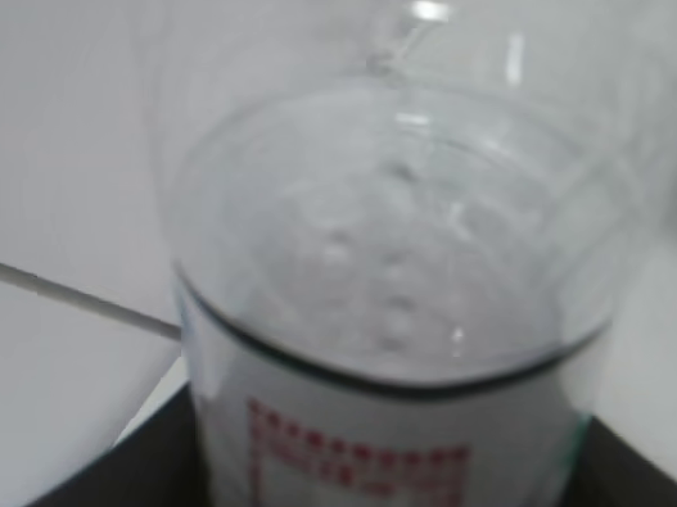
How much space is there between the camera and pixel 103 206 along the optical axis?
0.306 m

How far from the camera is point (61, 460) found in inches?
14.41

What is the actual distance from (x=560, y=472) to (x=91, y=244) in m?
0.270

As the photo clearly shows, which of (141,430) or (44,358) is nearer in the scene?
(141,430)

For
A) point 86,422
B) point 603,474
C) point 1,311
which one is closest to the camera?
point 603,474

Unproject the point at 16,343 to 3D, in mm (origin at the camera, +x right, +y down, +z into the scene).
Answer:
(-154, 42, 316)

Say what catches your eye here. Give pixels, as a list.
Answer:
- clear bottle [391,312]

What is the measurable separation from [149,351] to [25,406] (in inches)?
2.51

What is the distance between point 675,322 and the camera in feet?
0.747

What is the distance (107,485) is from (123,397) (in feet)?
0.994

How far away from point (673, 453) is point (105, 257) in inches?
10.08

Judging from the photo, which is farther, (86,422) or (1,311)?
(86,422)

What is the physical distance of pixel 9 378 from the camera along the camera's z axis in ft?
1.060

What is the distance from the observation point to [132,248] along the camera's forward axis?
32.0cm

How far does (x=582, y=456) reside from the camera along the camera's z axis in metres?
0.084

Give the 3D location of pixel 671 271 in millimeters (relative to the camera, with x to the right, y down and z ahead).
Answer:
(125, 7, 235)

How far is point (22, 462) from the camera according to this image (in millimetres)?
355

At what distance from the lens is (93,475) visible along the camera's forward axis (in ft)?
0.263
